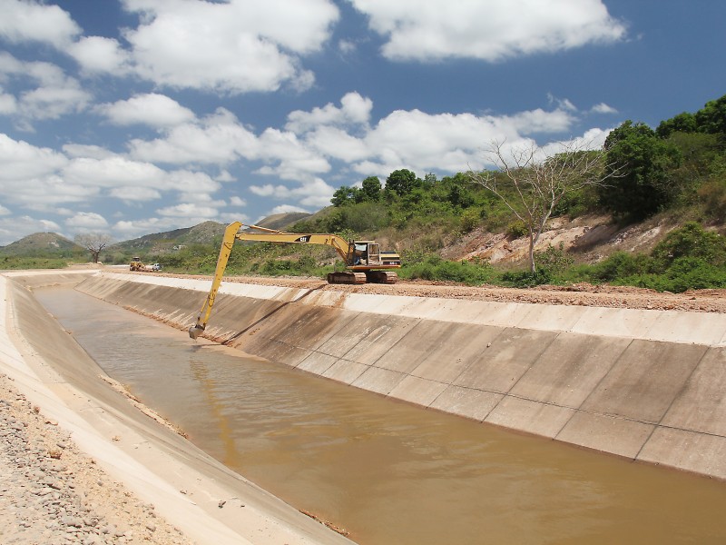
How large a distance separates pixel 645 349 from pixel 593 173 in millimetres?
25598

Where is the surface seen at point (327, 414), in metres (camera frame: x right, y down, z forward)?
(-0.92, 3.65, 13.66)

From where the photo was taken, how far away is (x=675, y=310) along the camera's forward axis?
12.9 meters

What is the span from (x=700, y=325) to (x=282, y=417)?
9.97 m

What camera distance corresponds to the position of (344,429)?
40.7ft

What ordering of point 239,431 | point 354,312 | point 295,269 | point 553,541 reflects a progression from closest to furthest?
1. point 553,541
2. point 239,431
3. point 354,312
4. point 295,269

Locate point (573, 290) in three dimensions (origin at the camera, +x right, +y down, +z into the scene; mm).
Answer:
(8252, 695, 20891)

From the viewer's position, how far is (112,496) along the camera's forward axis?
5.17 m

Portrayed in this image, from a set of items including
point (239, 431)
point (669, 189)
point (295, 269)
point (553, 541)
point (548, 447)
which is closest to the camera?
point (553, 541)

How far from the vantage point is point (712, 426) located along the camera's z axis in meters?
9.32

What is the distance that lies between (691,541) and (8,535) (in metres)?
7.73

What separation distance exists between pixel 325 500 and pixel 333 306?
50.3 ft

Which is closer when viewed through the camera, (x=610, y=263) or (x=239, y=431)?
(x=239, y=431)

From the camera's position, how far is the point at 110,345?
85.8 feet

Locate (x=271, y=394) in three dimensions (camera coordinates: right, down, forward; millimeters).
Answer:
(-2738, 3665, 15969)

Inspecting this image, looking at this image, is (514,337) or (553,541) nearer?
(553,541)

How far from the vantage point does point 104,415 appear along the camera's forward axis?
9.48 metres

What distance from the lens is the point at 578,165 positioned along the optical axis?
31.0 meters

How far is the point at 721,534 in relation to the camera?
23.3ft

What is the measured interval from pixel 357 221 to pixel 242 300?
37.3 metres

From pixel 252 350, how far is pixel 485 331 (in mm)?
12059

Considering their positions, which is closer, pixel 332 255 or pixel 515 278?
pixel 515 278

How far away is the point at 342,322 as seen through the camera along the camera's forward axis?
21656mm
